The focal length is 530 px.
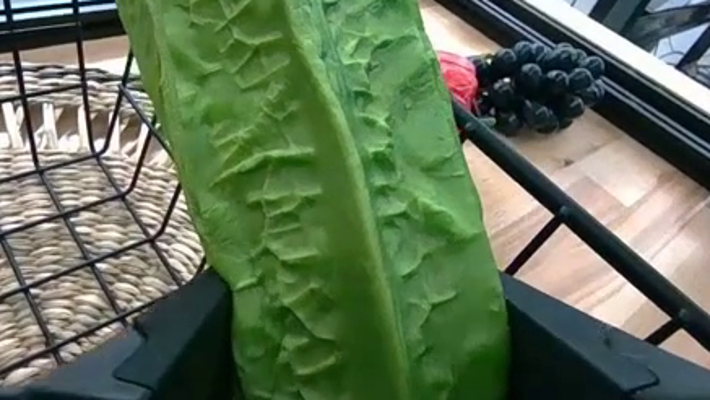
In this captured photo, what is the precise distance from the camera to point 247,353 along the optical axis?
0.268 feet

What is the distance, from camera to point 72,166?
0.246 meters

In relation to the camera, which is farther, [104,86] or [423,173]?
[104,86]

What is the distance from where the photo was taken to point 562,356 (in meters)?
0.072

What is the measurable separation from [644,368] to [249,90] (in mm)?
66

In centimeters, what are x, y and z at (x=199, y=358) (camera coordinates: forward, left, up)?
(7.3, 2.2, -2.2)

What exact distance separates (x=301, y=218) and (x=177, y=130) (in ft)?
0.091

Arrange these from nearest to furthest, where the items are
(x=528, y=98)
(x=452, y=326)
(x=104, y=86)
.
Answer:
1. (x=452, y=326)
2. (x=104, y=86)
3. (x=528, y=98)

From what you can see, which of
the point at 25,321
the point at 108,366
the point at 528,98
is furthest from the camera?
the point at 528,98

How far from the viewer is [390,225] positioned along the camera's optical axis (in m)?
0.079

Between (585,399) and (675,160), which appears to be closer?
(585,399)

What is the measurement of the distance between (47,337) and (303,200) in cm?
16.1

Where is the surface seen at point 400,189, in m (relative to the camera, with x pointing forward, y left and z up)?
(0.081, -0.007, 0.002)

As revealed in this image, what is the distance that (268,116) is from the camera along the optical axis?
0.268 feet

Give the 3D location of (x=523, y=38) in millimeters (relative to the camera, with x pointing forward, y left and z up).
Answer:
(469, -146, 141)

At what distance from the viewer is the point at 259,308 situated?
0.081 m

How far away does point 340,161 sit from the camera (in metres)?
0.077

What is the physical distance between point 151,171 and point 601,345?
0.764ft

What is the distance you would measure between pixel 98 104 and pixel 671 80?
1.647 feet

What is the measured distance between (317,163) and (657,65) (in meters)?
0.557

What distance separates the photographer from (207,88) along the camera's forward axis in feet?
0.280

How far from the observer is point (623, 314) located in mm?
290

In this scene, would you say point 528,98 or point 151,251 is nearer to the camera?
point 151,251
